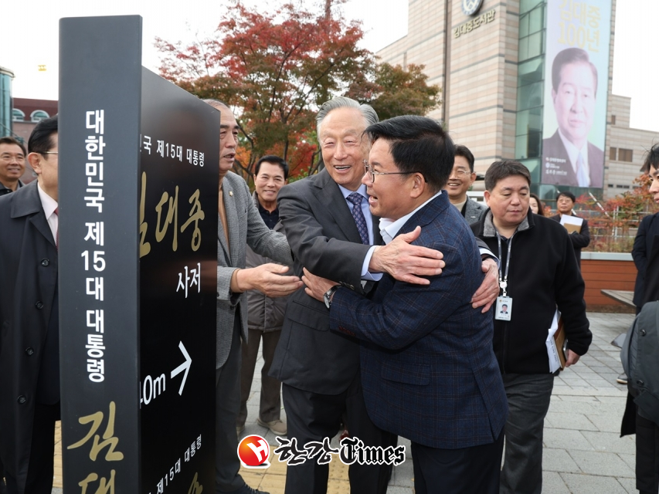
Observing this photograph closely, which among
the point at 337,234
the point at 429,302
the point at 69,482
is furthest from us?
the point at 337,234

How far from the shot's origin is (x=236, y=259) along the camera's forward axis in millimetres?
2480

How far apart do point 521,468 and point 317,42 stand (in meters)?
8.55

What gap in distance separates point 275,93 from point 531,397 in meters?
8.08

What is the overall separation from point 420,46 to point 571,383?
3301 centimetres

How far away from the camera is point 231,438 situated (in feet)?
8.39

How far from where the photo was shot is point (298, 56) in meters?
9.51

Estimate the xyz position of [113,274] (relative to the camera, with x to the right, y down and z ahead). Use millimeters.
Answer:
(-486, 62, 1123)

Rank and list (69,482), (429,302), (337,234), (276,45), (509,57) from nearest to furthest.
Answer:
(69,482), (429,302), (337,234), (276,45), (509,57)

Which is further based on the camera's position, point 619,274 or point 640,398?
point 619,274

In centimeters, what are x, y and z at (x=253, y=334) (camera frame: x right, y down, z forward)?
(-60, 69, 394)

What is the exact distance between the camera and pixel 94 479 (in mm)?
1160

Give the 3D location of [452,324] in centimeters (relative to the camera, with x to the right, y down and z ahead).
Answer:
(43, 27, 174)

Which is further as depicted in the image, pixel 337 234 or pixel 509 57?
pixel 509 57

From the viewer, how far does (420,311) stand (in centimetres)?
164

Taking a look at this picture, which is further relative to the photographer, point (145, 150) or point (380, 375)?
point (380, 375)

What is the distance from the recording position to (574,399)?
15.1 feet

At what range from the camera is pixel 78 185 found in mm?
1114

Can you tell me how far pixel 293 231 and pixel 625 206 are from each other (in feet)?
38.3

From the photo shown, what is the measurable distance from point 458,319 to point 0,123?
79.5ft

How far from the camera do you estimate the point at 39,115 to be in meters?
28.3

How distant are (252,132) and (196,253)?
8.43 meters

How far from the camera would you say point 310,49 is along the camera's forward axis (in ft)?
31.1
